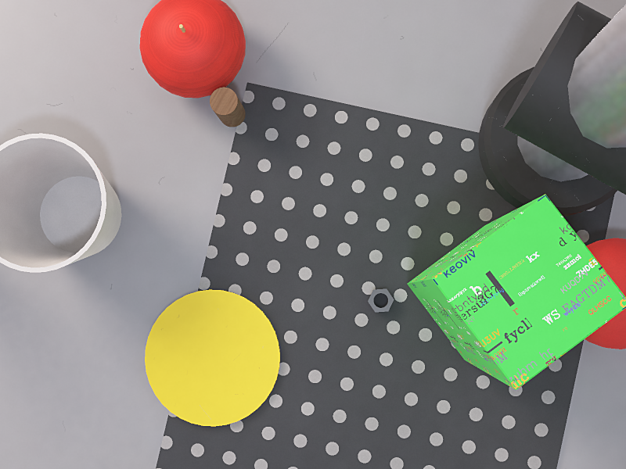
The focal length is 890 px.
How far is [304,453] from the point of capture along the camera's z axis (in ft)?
2.067

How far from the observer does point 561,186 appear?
0.600 metres

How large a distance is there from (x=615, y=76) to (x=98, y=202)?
390 mm

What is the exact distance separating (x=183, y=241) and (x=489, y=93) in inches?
9.73

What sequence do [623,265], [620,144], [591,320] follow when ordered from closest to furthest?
[591,320]
[620,144]
[623,265]

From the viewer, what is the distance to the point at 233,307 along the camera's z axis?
63.5cm

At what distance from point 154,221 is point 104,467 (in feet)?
0.592

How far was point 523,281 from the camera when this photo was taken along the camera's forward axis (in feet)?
1.423

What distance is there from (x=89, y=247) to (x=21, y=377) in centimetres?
14.5

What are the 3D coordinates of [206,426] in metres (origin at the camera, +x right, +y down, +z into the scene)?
(-0.076, 0.137, 0.634)

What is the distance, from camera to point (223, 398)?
24.84 inches

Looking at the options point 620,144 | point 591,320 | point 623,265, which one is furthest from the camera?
point 623,265

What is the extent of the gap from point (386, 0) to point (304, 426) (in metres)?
0.316

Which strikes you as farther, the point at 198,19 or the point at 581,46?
the point at 198,19

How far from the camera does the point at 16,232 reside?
0.609 meters

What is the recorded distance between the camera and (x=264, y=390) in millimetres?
630

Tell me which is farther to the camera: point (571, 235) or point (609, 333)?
point (609, 333)

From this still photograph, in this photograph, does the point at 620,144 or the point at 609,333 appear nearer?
the point at 620,144

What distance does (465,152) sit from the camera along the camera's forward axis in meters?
0.639

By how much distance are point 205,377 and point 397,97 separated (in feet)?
0.807

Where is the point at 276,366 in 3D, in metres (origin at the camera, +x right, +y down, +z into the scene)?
(-0.026, 0.094, 0.631)

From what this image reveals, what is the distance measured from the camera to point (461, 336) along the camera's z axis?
1.683 ft

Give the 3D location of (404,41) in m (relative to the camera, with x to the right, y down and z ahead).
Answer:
(0.067, -0.141, 0.649)
